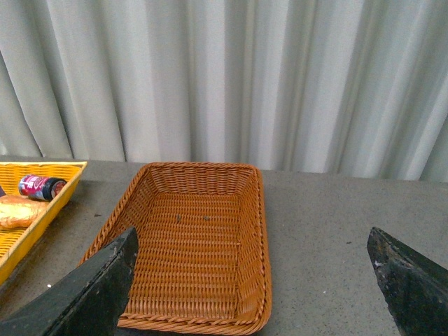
A puck slides from the shallow yellow tray at (17, 241) horizontally toward the right border of the image. Will it go over the image's central vertical line?
(1) yes
(2) no
1
To move the shallow yellow tray at (17, 241) closer to the middle of the picture, which way would it have to go, right or left?
(1) left
(2) right
2
